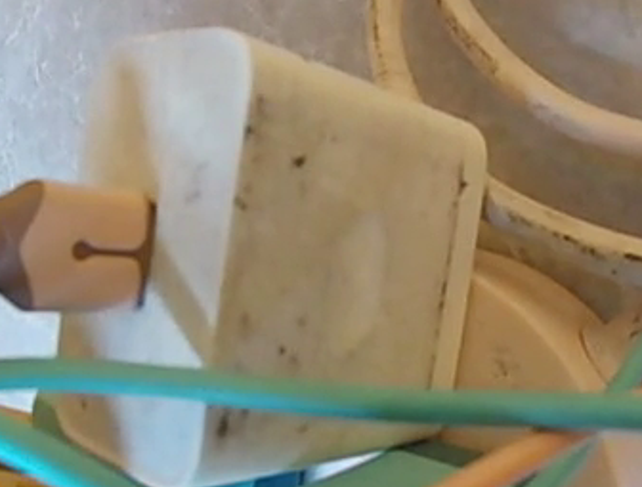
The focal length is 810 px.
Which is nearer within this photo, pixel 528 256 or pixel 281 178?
pixel 281 178

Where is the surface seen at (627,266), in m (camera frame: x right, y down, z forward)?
(0.053, 0.004, 0.132)

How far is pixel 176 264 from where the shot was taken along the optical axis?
3.68 inches

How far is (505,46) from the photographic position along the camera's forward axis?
0.519ft

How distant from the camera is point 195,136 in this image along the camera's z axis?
0.093 meters

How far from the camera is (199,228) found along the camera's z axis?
9.2 centimetres

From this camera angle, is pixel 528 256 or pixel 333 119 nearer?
pixel 333 119

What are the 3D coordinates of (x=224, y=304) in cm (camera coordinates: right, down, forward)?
(-1.1, 0.7, 9.0)

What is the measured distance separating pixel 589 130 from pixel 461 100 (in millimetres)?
34

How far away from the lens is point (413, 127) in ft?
0.346

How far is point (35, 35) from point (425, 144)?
0.688ft

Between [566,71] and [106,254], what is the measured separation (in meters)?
0.100

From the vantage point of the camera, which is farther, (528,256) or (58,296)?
(528,256)

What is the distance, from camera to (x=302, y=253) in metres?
0.096

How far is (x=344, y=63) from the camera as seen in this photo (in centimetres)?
18.4

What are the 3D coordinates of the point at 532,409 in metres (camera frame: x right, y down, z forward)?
(0.022, 0.017, 0.081)

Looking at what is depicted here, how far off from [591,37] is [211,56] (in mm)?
87

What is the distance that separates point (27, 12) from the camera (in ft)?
0.904

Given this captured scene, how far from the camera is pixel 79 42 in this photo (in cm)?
25.1

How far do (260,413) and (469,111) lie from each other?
0.303ft

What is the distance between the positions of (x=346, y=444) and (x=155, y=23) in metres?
0.161
